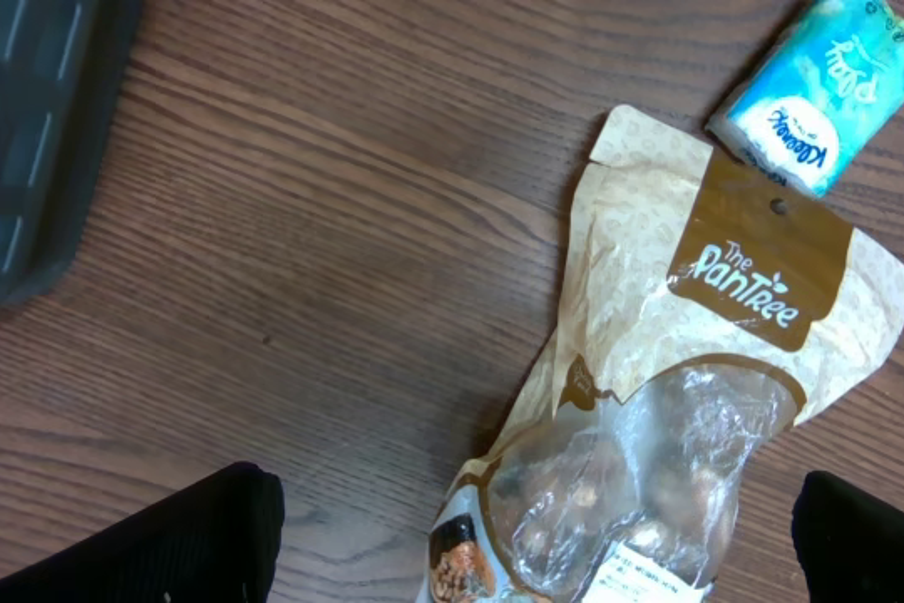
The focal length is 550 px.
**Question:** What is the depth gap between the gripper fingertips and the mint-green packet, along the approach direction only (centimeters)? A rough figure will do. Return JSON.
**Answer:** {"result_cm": 15}

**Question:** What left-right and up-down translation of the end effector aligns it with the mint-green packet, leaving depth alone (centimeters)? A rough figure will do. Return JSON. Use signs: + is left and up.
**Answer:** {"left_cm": -12, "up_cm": 6}

